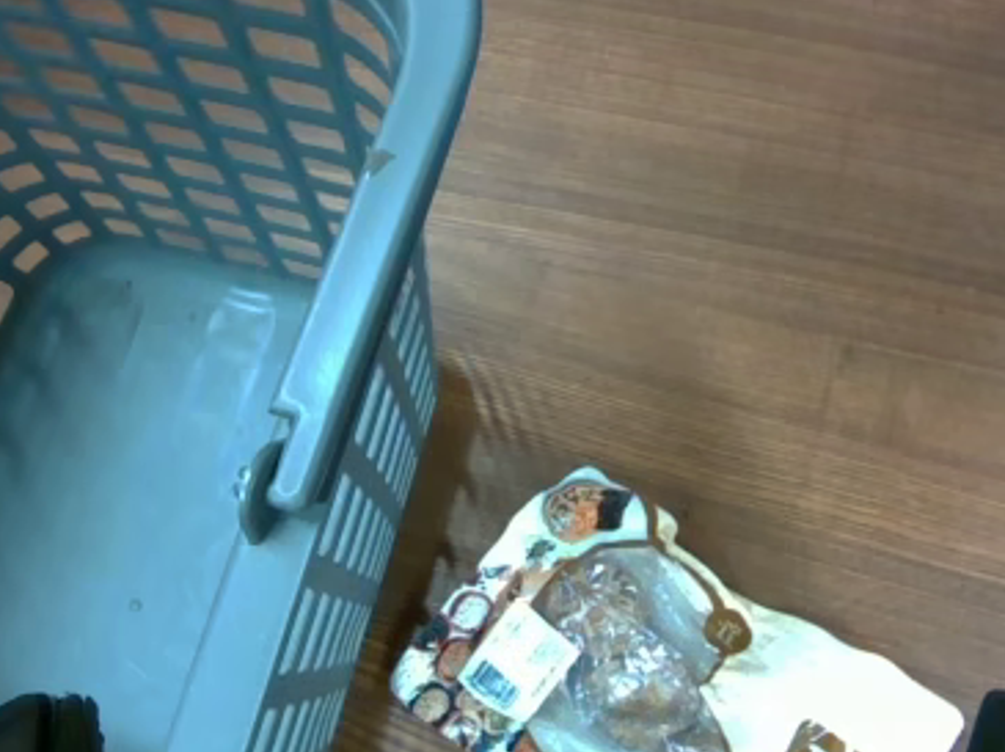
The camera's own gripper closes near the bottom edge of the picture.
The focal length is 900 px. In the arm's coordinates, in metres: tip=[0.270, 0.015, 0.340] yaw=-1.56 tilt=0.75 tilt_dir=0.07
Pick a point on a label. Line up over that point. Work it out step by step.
Label: at (524, 656)
Where the gripper would land: (561, 707)
Offset right in the image: about -0.017 m
Offset up in the image: about 0.023 m
Image right, in the arm's axes = (cos(yaw), sin(yaw)) = (cos(-1.56), sin(-1.56)) = (0.011, -1.000)
Image up, in the arm's axes = (-sin(yaw), cos(yaw)) = (1.000, 0.011)
Move = offset right * image right + offset up * image up = -0.017 * (0.011, -1.000) + 0.023 * (1.000, 0.011) = (0.023, 0.017) m
Goal = tip + move = (0.270, 0.015) + (0.023, 0.017) = (0.293, 0.032) m
Distance to move = sqrt(0.023^2 + 0.017^2) = 0.029 m
Lined up before the move (within 0.02 m)? 0.029 >= 0.02, so no
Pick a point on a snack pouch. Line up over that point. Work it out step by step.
Snack pouch: at (725, 745)
Where the gripper would land: (561, 707)
Offset right in the image: about 0.074 m
Offset up in the image: about -0.016 m
Image right, in the arm's axes = (cos(yaw), sin(yaw)) = (cos(-1.56), sin(-1.56)) = (0.011, -1.000)
Image up, in the arm's axes = (-sin(yaw), cos(yaw)) = (1.000, 0.011)
Move = offset right * image right + offset up * image up = 0.074 * (0.011, -1.000) + (-0.016) * (1.000, 0.011) = (-0.015, -0.074) m
Goal = tip + move = (0.270, 0.015) + (-0.015, -0.074) = (0.255, -0.059) m
Distance to move = sqrt((-0.015)^2 + (-0.074)^2) = 0.076 m
Lined up before the move (within 0.02 m)? 0.076 >= 0.02, so no
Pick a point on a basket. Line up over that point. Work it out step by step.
Basket: at (39, 158)
Where the gripper would land: (561, 707)
Offset right in the image: about -0.240 m
Offset up in the image: about 0.243 m
Image right, in the arm's axes = (cos(yaw), sin(yaw)) = (cos(-1.56), sin(-1.56)) = (0.011, -1.000)
Image up, in the arm's axes = (-sin(yaw), cos(yaw)) = (1.000, 0.011)
Move = offset right * image right + offset up * image up = -0.240 * (0.011, -1.000) + 0.243 * (1.000, 0.011) = (0.240, 0.243) m
Goal = tip + move = (0.270, 0.015) + (0.240, 0.243) = (0.510, 0.258) m
Distance to move = sqrt(0.240^2 + 0.243^2) = 0.342 m
Lined up before the move (within 0.02 m)? 0.342 >= 0.02, so no
